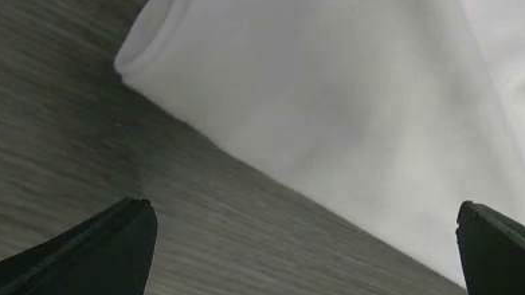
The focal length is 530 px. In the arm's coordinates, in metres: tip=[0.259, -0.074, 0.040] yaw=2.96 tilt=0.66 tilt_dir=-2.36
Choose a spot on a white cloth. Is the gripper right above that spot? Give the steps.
White cloth: at (391, 26)
Where the gripper would land: (269, 178)
Gap right in the image: about 0.042 m
Gap up in the image: about 0.048 m
Image right, in the arm's axes = (cos(yaw), sin(yaw)) = (cos(2.96), sin(2.96)) = (-0.984, 0.181)
Image up, in the arm's axes = (-sin(yaw), cos(yaw)) = (-0.181, -0.984)
Move = gap right * image right + gap up * image up = 0.042 * (-0.984, 0.181) + 0.048 * (-0.181, -0.984) = (-0.050, -0.040) m
Target = tip + move = (0.259, -0.074) + (-0.050, -0.040) = (0.209, -0.114) m
Distance to move = sqrt((-0.050)^2 + (-0.040)^2) = 0.064 m
Lined up (within 0.02 m)? 0.064 >= 0.02, so no
